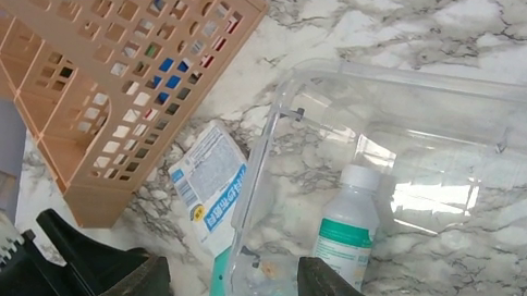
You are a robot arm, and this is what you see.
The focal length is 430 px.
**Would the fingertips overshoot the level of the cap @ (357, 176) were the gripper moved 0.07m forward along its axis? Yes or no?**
No

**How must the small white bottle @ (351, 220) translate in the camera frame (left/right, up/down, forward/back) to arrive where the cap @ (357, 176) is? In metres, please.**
Right 0.006m, up 0.032m, forward 0.003m

